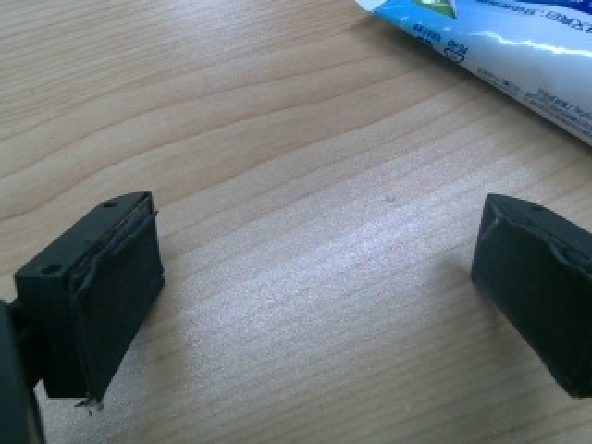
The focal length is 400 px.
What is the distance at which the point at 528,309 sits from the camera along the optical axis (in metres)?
0.078

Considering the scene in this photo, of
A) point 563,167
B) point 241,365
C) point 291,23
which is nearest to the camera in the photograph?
point 241,365

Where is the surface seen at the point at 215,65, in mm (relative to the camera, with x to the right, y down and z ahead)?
(-27, -52, 133)

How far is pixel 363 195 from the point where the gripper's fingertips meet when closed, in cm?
1.4

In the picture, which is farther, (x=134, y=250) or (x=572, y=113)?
(x=572, y=113)

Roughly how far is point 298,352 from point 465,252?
0.052 meters

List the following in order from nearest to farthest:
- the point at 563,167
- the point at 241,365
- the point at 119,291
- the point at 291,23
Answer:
the point at 119,291
the point at 241,365
the point at 563,167
the point at 291,23

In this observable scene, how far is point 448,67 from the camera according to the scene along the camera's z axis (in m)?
0.136

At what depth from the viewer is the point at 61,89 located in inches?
5.00

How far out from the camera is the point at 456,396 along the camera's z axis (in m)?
0.093

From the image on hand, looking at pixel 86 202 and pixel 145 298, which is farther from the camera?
pixel 86 202

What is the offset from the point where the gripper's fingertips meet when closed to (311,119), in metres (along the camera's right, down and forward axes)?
(-0.004, -0.034, 0.013)

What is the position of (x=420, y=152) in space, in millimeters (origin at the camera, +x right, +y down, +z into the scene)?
(38, -21, 121)

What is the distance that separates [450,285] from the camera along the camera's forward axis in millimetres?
104

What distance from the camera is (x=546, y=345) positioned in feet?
0.242

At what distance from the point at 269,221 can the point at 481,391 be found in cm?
6.7

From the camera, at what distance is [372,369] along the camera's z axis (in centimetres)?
9.5

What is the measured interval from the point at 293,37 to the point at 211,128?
4.6cm

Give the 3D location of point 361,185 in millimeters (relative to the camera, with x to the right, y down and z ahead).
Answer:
(19, -10, 116)

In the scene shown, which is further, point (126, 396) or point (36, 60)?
point (36, 60)

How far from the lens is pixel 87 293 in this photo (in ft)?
0.210

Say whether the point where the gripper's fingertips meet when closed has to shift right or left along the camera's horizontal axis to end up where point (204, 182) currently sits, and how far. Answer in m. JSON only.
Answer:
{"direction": "left", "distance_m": 0.035}

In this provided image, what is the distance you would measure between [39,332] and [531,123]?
0.141m

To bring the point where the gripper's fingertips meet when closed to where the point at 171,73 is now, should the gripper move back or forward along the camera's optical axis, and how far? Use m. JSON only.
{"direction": "forward", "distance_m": 0.019}

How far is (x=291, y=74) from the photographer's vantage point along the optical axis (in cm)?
13.2

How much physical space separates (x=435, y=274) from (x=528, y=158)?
5.0cm

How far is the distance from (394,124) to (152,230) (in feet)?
0.260
